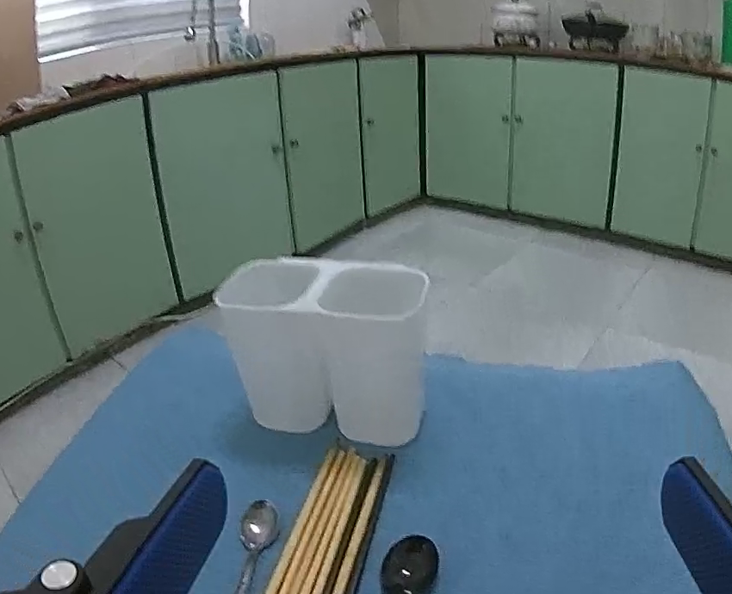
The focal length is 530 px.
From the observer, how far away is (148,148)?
143.1cm

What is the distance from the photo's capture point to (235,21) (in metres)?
2.058

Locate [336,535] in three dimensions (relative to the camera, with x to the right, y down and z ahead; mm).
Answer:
(-23, 154, 318)

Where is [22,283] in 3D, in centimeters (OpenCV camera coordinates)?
(-94.5, -4.6, 122.2)

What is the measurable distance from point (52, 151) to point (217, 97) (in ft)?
1.816

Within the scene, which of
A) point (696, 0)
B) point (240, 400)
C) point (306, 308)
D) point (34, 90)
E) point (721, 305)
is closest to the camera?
point (306, 308)

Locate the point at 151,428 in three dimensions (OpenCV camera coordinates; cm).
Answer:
(-19.4, 11.3, 43.4)

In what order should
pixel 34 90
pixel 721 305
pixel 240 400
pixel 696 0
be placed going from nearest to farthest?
pixel 240 400, pixel 34 90, pixel 721 305, pixel 696 0

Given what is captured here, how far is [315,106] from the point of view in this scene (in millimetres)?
1859

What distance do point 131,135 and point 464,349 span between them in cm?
113.3

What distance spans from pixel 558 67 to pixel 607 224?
0.676 metres

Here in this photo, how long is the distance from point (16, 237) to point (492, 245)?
1.681 meters

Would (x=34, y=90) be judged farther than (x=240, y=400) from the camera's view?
Yes

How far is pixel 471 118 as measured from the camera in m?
2.223

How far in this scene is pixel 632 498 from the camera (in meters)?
0.317

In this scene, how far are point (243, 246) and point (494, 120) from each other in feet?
3.903

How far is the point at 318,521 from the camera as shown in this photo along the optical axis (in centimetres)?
33.2

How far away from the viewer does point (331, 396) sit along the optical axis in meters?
0.401

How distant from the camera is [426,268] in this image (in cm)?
190.0

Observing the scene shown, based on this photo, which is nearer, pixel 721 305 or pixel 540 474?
pixel 540 474

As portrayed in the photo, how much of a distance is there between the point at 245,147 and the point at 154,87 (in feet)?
1.292

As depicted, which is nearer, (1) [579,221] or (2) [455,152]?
(1) [579,221]

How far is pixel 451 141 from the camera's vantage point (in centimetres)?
233.6
